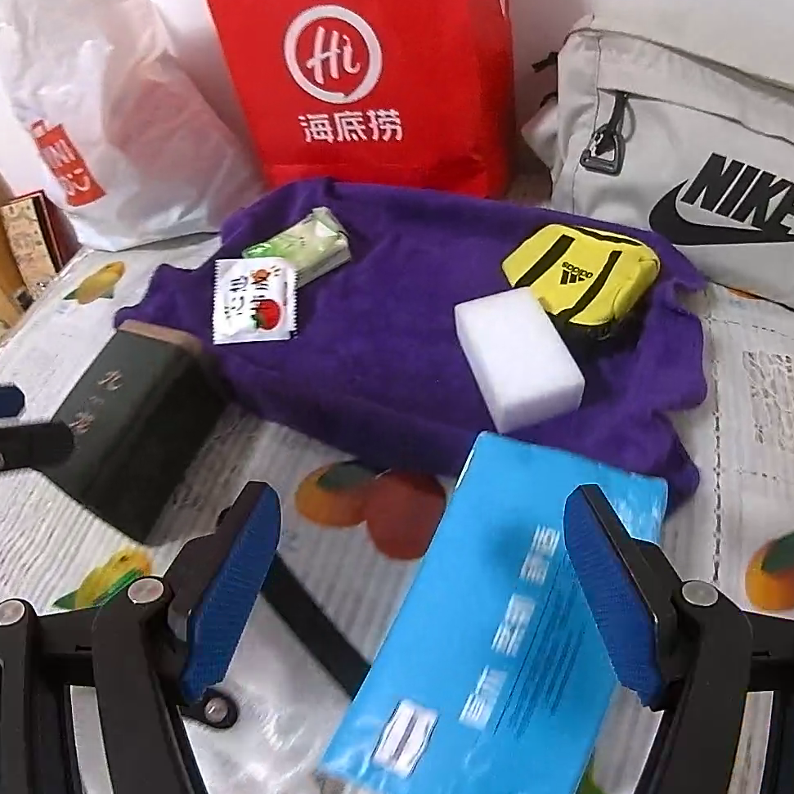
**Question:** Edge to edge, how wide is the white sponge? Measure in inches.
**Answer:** 2.1in

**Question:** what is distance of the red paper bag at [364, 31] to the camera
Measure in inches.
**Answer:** 12.3in

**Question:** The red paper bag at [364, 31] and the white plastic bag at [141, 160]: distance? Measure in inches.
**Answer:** 9.0in

